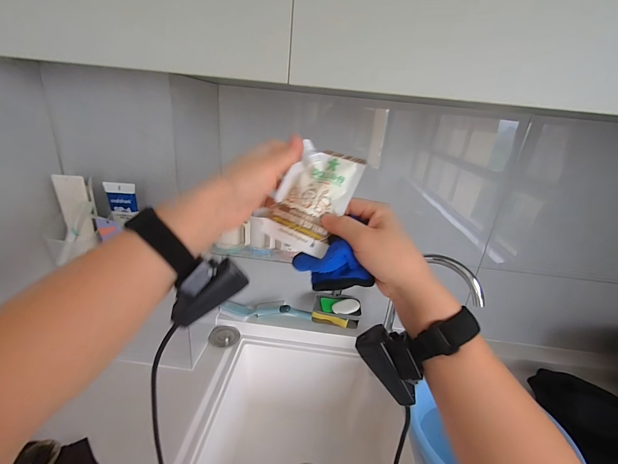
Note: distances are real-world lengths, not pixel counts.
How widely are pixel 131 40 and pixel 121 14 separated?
1.70 inches

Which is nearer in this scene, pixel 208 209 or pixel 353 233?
pixel 208 209

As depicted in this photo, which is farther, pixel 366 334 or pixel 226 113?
pixel 226 113

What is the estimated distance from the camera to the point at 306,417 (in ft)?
2.943

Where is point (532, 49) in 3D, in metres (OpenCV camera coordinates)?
(0.389, -0.317, 0.516)

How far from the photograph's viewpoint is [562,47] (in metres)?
0.471

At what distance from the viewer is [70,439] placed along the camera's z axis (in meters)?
0.588

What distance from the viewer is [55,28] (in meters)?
0.493

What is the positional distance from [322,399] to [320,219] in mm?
808

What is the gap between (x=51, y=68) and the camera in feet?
1.713

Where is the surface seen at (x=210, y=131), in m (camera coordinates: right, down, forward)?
(-0.252, -0.256, 0.753)

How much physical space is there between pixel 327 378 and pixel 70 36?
1035mm

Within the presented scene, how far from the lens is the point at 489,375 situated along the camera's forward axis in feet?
0.795

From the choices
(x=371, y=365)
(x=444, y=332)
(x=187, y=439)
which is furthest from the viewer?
(x=187, y=439)

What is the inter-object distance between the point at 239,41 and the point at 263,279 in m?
0.667

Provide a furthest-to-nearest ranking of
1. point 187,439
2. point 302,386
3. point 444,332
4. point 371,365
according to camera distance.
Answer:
1. point 302,386
2. point 187,439
3. point 371,365
4. point 444,332

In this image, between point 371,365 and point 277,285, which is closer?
point 371,365

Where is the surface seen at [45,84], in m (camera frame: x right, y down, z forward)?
(-0.467, -0.260, 0.524)

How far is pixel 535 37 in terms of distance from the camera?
50.8cm

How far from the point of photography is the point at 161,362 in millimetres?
708

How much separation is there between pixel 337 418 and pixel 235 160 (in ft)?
2.952

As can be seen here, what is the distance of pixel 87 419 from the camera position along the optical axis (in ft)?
2.017

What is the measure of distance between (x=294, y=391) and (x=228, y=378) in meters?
0.246
